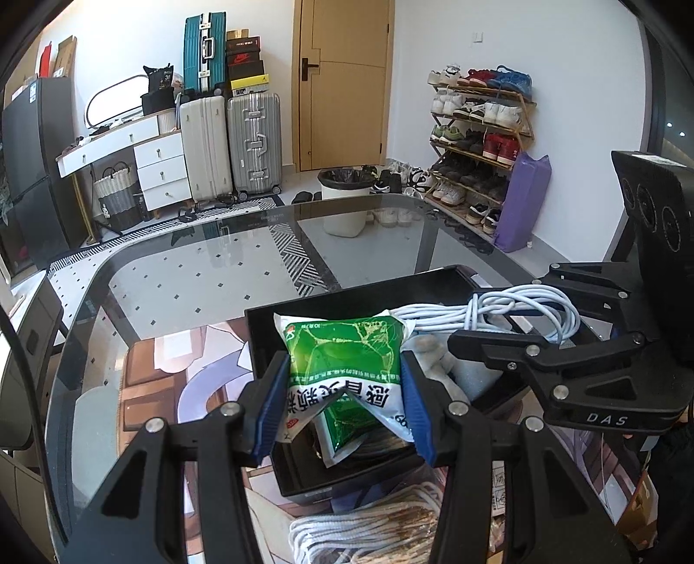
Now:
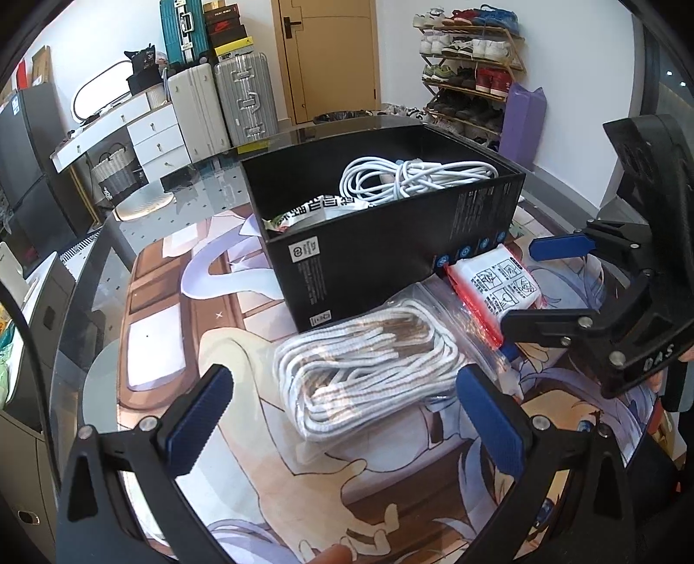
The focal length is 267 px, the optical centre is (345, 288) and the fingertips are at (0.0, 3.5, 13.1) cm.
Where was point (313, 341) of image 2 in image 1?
[325, 530]
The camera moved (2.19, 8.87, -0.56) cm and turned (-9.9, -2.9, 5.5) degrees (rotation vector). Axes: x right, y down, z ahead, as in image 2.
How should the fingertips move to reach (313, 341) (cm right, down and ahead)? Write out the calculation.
Match in image 1: (325, 530)
Lens distortion: too large to triangulate
Depth by eye ≈ 13.1 cm
Right of the camera = (x - centre x) * depth / focal length = (313 - 345) * 13.1 / 267 = -1.6 cm
Down from the camera = (y - centre y) * depth / focal length = (341 - 288) * 13.1 / 267 = 2.6 cm
From the fingertips = (right, down, depth) - fingertips = (-1.6, 2.6, 13.1) - (0.0, 3.5, 13.1) = (-1.6, -0.9, 0.0) cm
Would the fingertips close on that exact spot? yes
